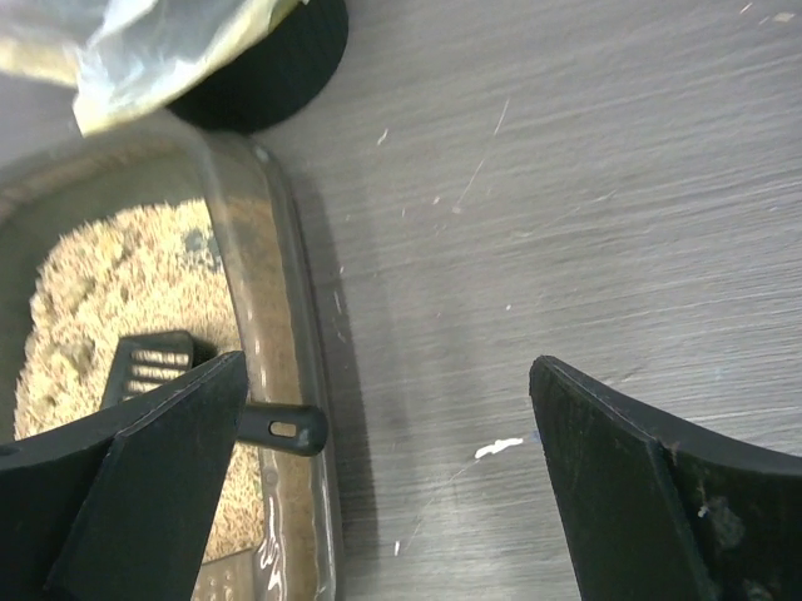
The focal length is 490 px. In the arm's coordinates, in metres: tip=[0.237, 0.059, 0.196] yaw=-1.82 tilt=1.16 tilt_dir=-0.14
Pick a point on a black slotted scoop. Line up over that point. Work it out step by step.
Black slotted scoop: pixel (148, 359)
Where the gripper would land: (457, 407)
Offset right in the picture: about -0.218 m
Offset up in the picture: about 0.035 m
Picture right, in the arm's axes = (cos(yaw), sin(yaw)) = (cos(-1.82), sin(-1.82)) = (-0.247, -0.969)
Picture up, in the arm's axes = (-sin(yaw), cos(yaw)) = (0.969, -0.247)
Move = offset right * picture right + offset up * picture up = -0.218 * (-0.247, -0.969) + 0.035 * (0.969, -0.247) = (0.088, 0.203) m
Goal = tip + move = (0.237, 0.059) + (0.088, 0.203) = (0.325, 0.262) m
Length of the move = sqrt(0.088^2 + 0.203^2) = 0.221 m
Lined up before the move (within 0.02 m)? 0.221 >= 0.02, so no
